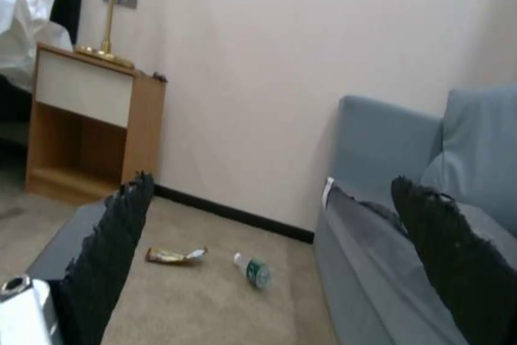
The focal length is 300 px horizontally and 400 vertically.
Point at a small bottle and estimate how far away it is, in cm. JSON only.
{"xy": [253, 268], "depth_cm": 99.9}
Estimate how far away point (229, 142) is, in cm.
152.6
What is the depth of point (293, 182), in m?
1.527
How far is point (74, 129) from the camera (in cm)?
139.2
